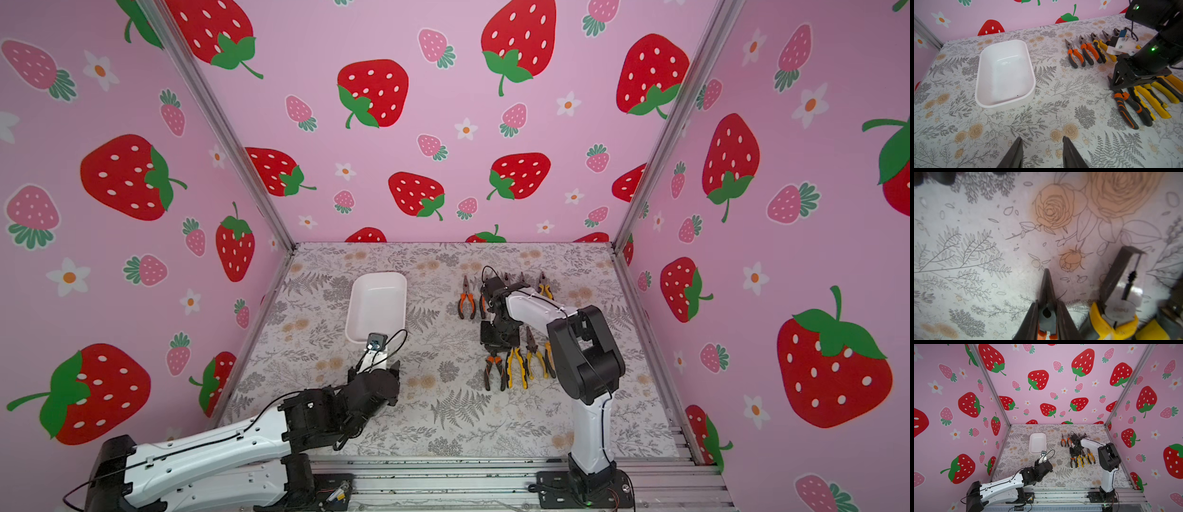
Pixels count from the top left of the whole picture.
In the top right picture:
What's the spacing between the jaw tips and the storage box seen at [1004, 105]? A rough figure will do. Close to 162 mm.
